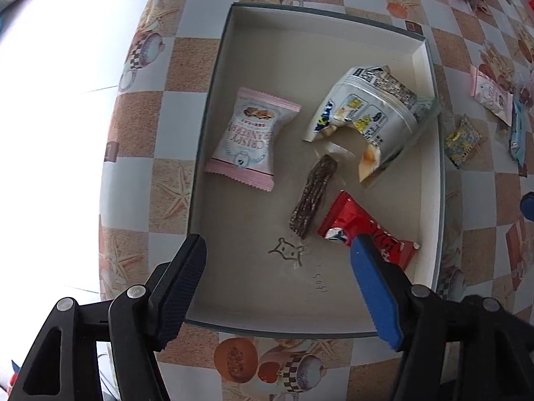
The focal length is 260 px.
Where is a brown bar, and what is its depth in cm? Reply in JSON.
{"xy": [315, 196], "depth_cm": 20.6}
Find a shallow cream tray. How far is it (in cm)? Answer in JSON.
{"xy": [215, 101], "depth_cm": 21.5}
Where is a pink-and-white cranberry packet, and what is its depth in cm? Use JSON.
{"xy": [252, 136], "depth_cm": 20.5}
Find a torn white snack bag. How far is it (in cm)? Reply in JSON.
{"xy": [371, 118], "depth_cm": 17.6}
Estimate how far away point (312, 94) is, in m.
0.238
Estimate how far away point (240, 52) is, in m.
0.241
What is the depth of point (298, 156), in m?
0.226
